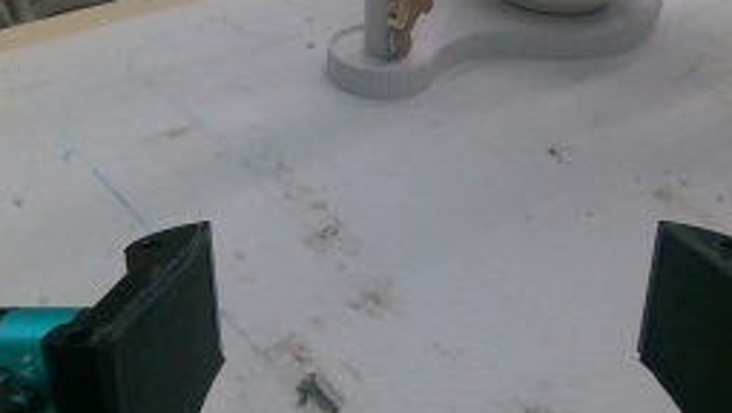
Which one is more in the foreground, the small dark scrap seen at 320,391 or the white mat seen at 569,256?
the small dark scrap
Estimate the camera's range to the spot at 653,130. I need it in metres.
about 0.311 m
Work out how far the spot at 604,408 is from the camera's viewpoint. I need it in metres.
about 0.187 m
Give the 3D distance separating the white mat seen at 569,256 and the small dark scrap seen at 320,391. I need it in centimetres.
about 11.2 cm
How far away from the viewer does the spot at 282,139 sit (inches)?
about 11.6 in
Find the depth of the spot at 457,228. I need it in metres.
about 0.250 m
